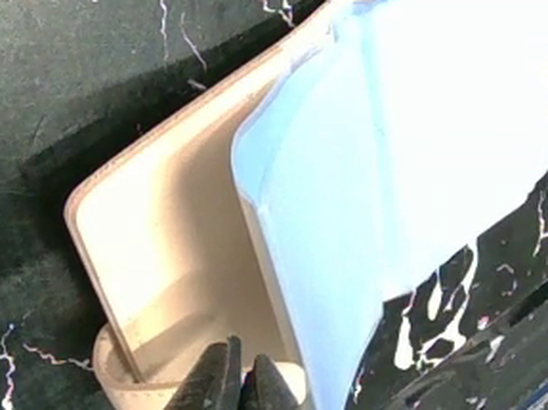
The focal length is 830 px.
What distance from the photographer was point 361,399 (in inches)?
11.06

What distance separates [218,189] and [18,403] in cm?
6.5

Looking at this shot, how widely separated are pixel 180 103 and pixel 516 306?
209 mm

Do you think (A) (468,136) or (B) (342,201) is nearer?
(B) (342,201)

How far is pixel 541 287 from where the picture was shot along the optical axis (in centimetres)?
34.2

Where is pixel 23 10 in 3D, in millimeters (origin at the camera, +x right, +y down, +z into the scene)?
(-43, -33, 142)

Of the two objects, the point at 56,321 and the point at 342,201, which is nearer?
the point at 56,321

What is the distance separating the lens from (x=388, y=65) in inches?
7.95

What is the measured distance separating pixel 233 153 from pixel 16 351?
0.204 ft

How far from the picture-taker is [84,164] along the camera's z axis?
0.16 meters

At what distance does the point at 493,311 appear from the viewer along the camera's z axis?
0.32m

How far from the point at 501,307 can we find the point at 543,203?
46mm

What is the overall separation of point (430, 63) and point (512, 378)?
201 millimetres

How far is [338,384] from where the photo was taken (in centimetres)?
22.0

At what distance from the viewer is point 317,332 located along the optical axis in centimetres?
19.9

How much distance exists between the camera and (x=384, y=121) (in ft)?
0.69

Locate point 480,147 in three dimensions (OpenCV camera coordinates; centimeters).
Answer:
(6.0, -1.6, 24.5)

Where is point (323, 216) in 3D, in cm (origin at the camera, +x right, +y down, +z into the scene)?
(1.1, 0.3, 19.5)

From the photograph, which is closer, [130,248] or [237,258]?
[130,248]

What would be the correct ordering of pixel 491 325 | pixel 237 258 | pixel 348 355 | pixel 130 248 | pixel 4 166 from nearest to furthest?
pixel 4 166 → pixel 130 248 → pixel 237 258 → pixel 348 355 → pixel 491 325

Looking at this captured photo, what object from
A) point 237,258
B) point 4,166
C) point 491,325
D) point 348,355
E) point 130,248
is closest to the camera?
point 4,166

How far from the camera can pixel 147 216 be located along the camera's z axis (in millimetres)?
172
